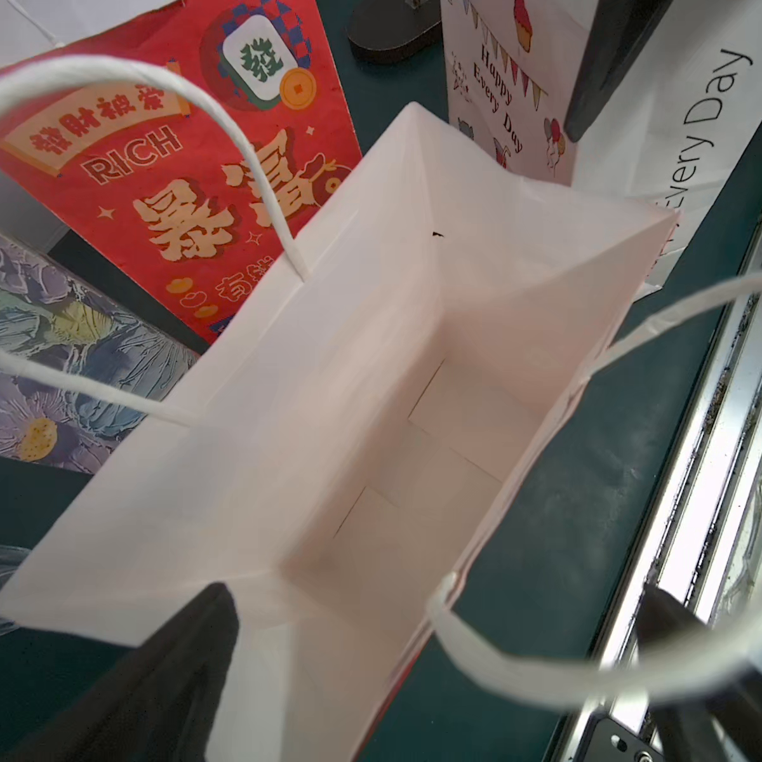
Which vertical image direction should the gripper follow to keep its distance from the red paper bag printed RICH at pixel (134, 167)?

down

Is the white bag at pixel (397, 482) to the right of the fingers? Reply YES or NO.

NO

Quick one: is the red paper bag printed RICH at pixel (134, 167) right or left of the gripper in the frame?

left

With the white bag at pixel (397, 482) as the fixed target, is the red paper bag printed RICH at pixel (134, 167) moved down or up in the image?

down

